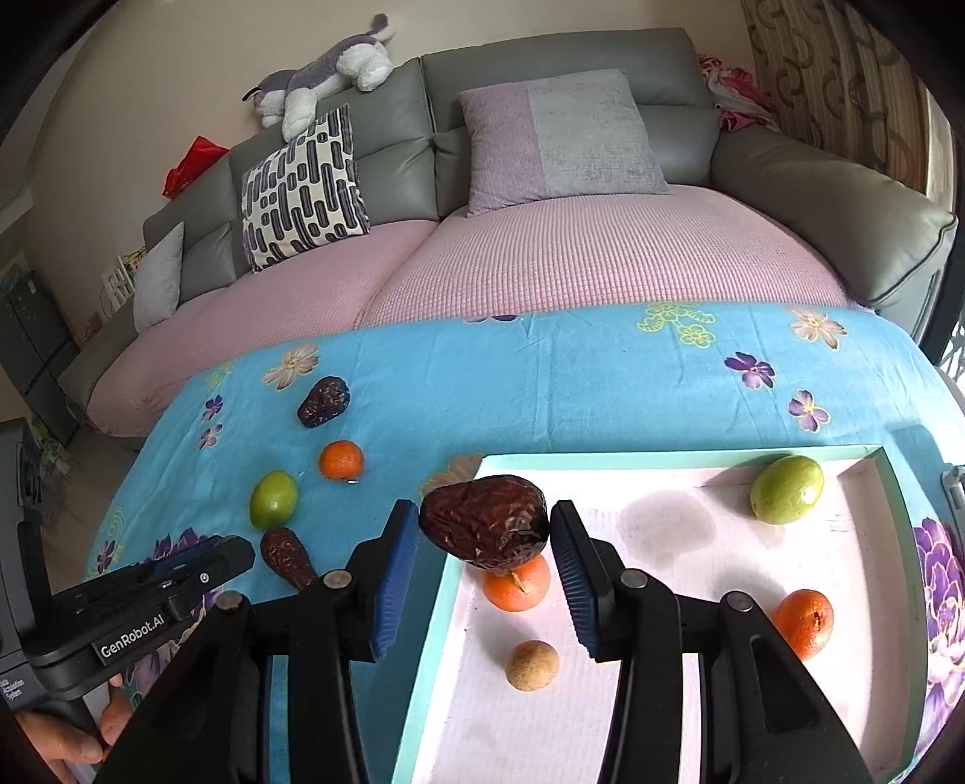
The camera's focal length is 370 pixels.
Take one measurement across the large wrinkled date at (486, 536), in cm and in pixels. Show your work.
Actual span ~ 3.3 cm
Edges: (476, 479), (493, 572)
Apparent span = sqrt((493 - 476)**2 + (572 - 479)**2) = 95 px
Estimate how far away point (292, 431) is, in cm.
33.4
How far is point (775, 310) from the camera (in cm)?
28.6
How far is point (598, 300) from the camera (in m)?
0.393
